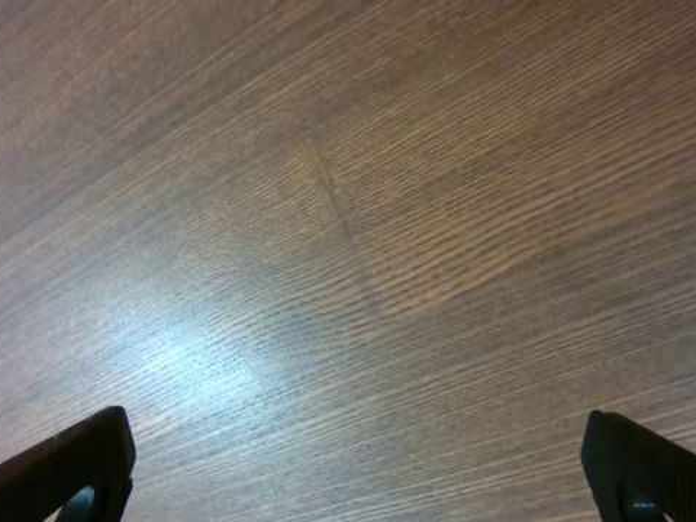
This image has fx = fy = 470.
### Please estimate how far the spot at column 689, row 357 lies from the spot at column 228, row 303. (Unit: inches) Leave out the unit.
8.2

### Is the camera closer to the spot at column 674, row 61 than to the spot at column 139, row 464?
Yep

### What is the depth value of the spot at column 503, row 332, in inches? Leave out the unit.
7.9

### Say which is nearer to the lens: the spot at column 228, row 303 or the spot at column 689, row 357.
spot at column 689, row 357

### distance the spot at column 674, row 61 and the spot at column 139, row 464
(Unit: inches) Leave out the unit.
12.7

